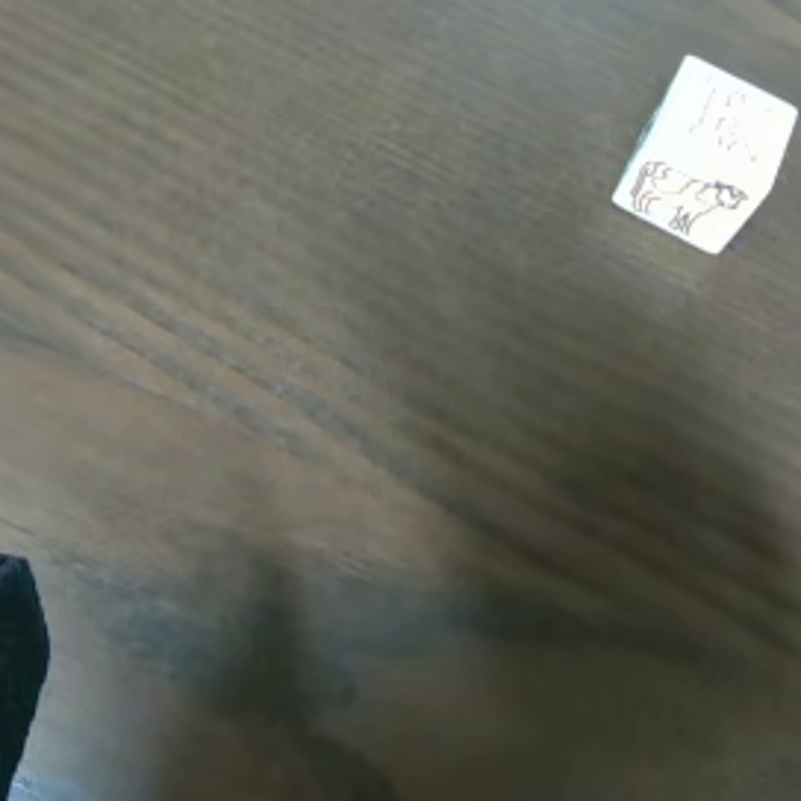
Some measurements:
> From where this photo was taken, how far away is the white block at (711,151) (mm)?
Estimated at 218mm.
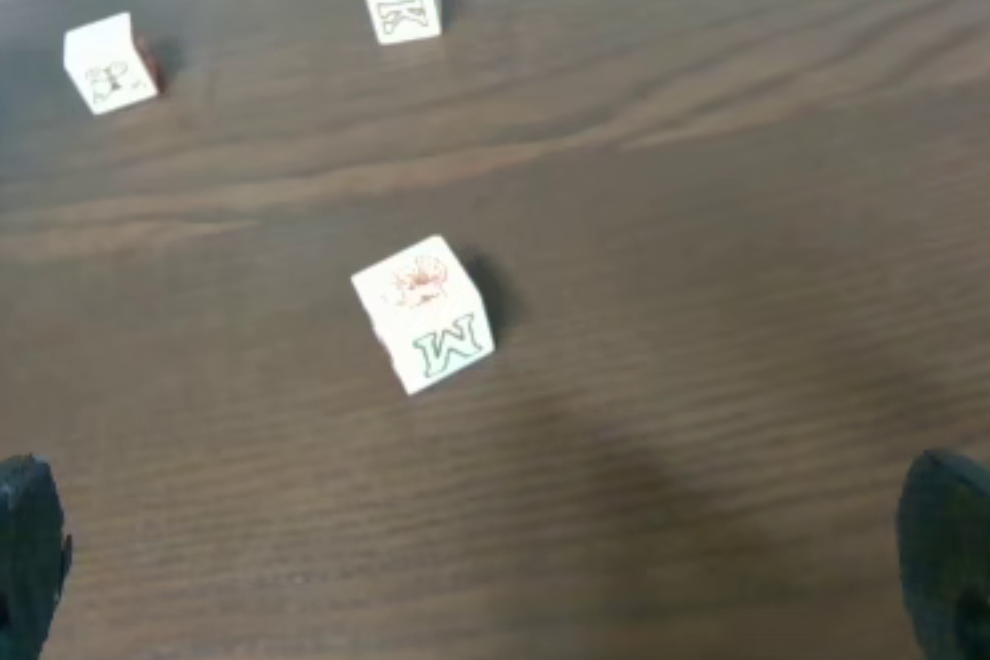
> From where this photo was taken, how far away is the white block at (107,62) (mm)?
Estimated at 375mm.
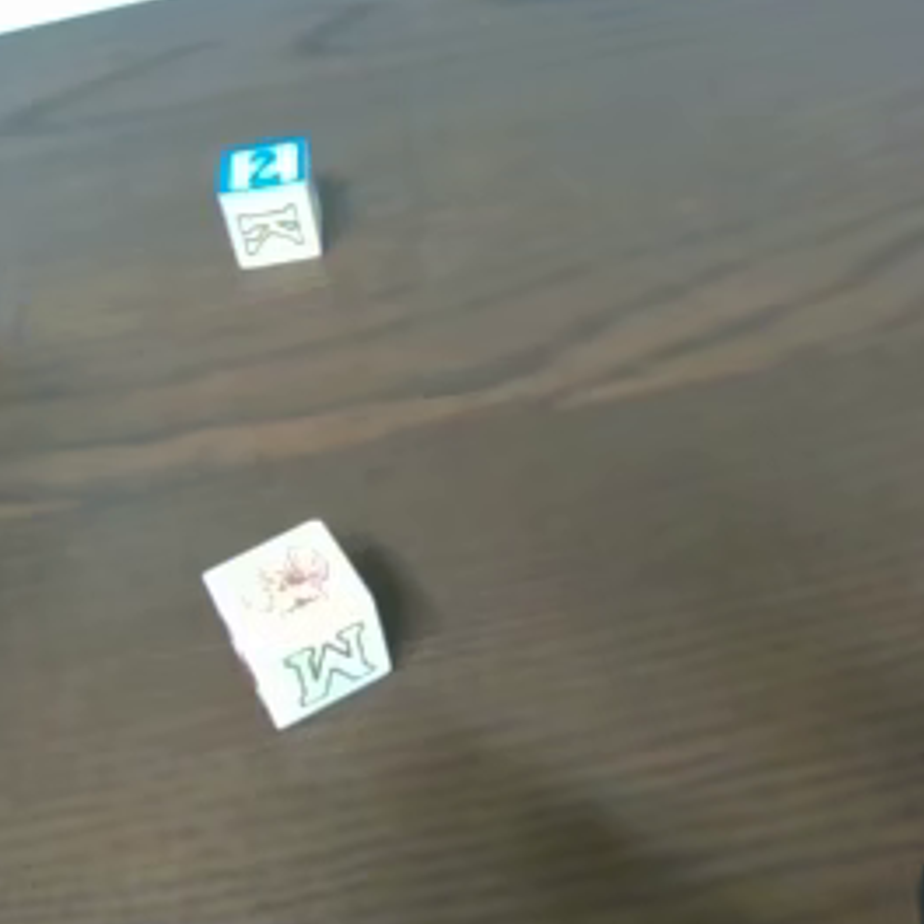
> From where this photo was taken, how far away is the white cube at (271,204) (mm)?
Estimated at 372mm.
